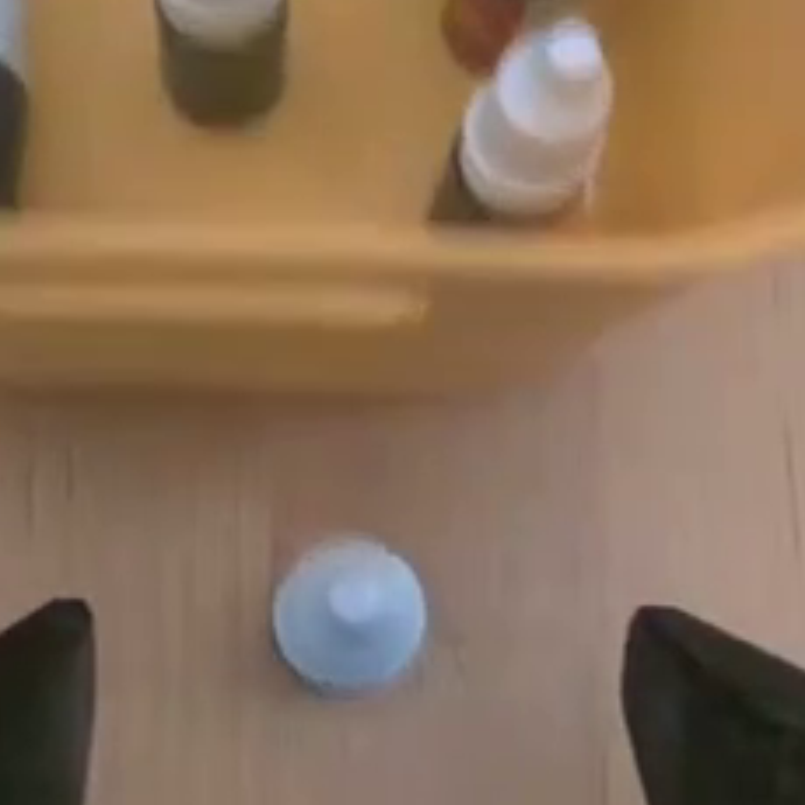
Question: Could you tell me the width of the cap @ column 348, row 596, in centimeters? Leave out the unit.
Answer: 1.7

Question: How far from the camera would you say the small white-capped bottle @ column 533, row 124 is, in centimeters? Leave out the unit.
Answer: 13.4

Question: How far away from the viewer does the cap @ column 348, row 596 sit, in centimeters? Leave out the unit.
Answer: 12.8

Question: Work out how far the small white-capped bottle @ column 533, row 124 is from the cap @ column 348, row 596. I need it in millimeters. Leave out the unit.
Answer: 60

